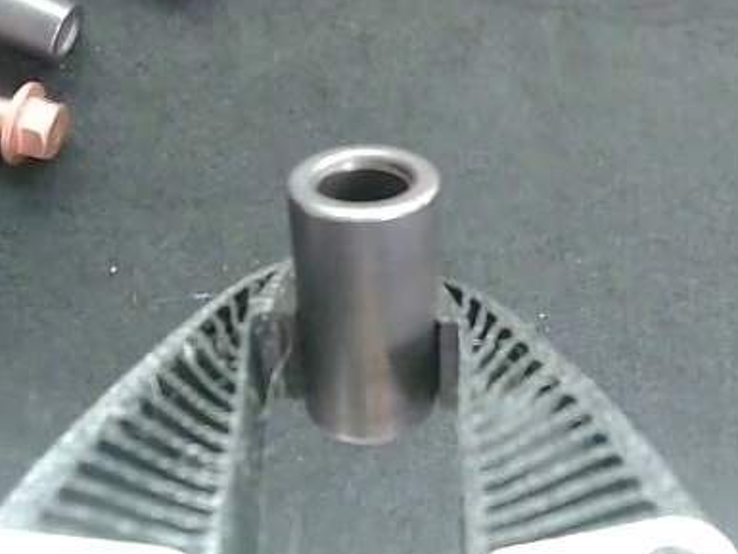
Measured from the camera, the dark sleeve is 4.3 inches away.
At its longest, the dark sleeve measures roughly 1.7 inches.
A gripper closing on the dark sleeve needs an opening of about 0.8 inches.
